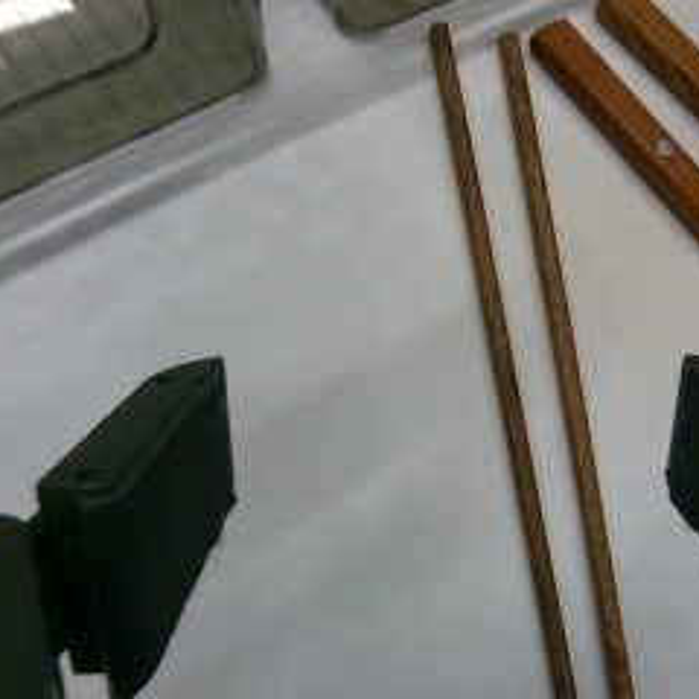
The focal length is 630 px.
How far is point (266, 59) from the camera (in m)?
0.205
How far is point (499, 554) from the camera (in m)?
0.166
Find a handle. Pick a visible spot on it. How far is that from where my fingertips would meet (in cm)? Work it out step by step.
Where the fingertips would meet: at (455, 392), depth ≈ 11.4 cm
Handle: at (572, 62), depth ≈ 21.5 cm
Forward = object depth − fingertip depth = 21.5 − 11.4 = 10.1 cm
Right of the fingertips ≈ 4.8 cm
Down from the fingertips ≈ -10.6 cm
Total distance = √(forward² + right² + down²) = √(10.1² + 4.8² + (-10.6)²) = 15.4 cm
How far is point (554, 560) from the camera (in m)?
0.166
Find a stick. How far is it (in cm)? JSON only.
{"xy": [441, 45], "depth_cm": 22.1}
